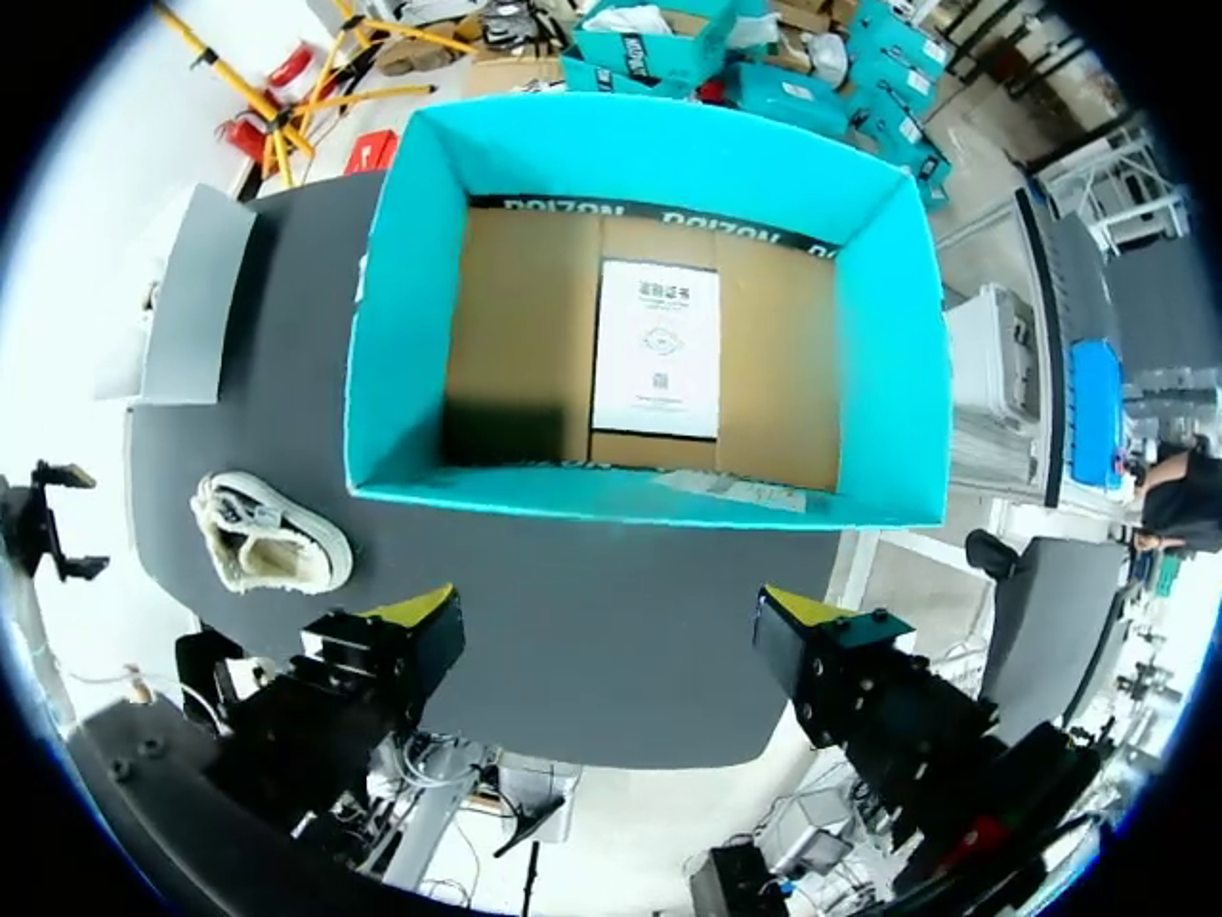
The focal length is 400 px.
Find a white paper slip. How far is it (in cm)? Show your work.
Pixel: (659, 352)
Endpoints: (597, 346), (719, 354)
Apparent size = sqrt((719 - 597)^2 + (354 - 346)^2) = 122 px
Real size: about 11.4 cm
Depth = focal length * real size / apparent size = 400 * 11.4 / 122 = 37.4 cm
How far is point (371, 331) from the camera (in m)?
0.211
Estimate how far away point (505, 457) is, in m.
0.357
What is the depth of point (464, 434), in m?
0.353
